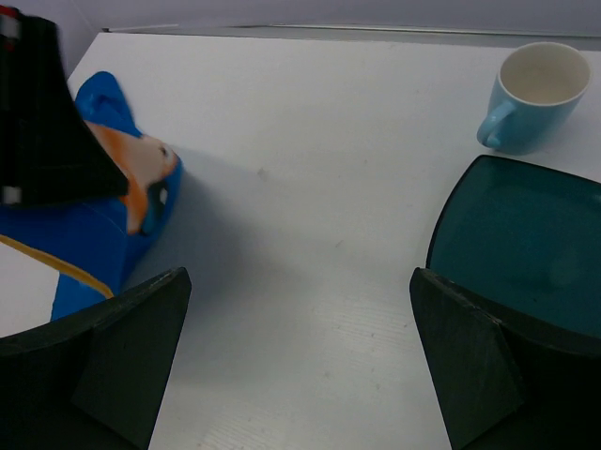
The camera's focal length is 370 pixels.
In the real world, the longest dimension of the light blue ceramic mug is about 11.8 centimeters.
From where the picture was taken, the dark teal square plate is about 38.5 centimeters away.
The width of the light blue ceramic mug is 7.6 centimeters.
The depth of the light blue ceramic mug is 39.8 centimeters.
